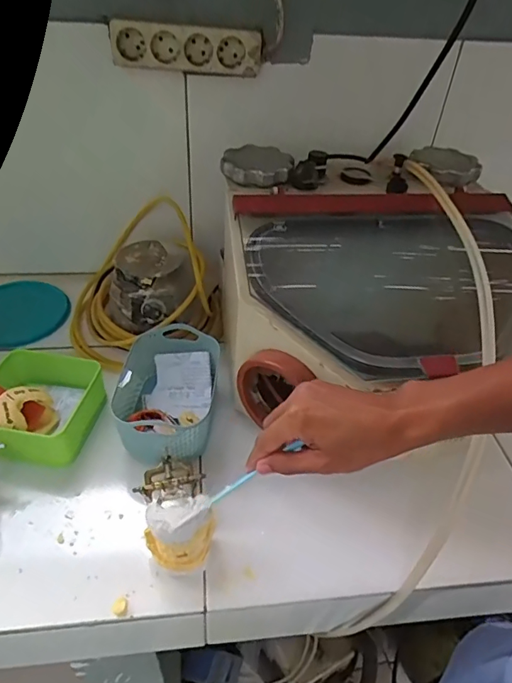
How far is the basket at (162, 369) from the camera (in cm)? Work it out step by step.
Opposite edges: (158, 327), (157, 464)
Physical size ≈ 17.8 cm
Apparent size = √((158 - 157)² + (464 - 327)²) = 137 px
Focal length ≈ 480 px
Depth = focal length · physical size / apparent size = 480 · 17.8 / 137 = 62.4 cm
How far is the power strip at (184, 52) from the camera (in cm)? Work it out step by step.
Opposite edges: (110, 42), (261, 55)
Physical size ≈ 20.5 cm
Apparent size = √((261 - 110)² + (55 - 42)²) = 152 px
Depth = focal length · physical size / apparent size = 480 · 20.5 / 152 = 64.7 cm
